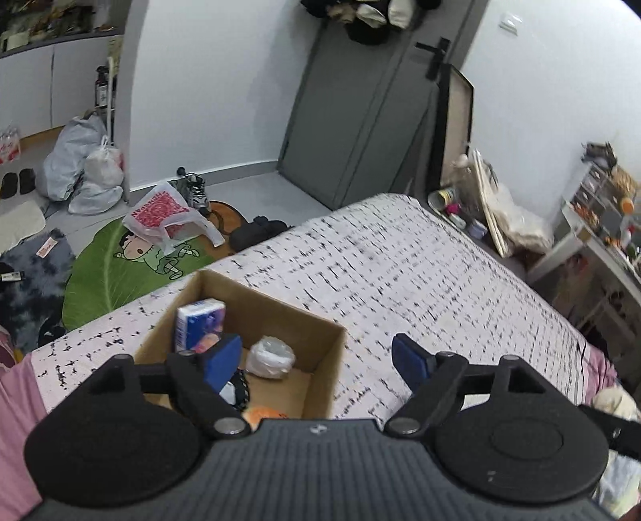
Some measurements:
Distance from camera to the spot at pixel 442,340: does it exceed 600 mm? no
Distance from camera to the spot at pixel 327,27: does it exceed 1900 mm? no
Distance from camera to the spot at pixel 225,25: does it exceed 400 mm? yes
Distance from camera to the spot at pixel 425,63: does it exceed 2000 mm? no
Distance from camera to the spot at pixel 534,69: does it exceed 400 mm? yes
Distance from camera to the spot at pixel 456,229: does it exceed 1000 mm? no
